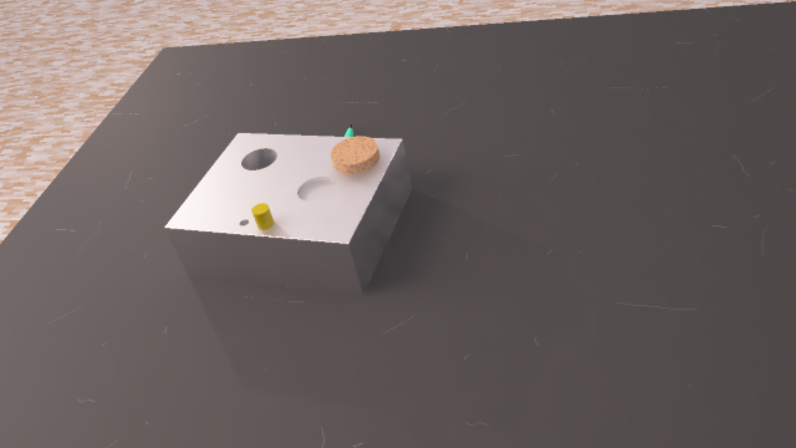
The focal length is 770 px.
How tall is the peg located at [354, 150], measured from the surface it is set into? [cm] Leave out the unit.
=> 1.1
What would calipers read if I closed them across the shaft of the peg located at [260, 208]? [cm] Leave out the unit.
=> 1.6
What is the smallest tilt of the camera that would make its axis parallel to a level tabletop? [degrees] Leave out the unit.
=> 39
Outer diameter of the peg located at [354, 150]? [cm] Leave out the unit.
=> 4.7
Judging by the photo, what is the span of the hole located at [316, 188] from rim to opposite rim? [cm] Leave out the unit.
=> 3.8
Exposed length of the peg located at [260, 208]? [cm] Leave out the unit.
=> 1.8
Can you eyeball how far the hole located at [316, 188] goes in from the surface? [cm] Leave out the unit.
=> 0.4
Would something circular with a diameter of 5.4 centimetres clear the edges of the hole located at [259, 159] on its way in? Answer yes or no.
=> No.
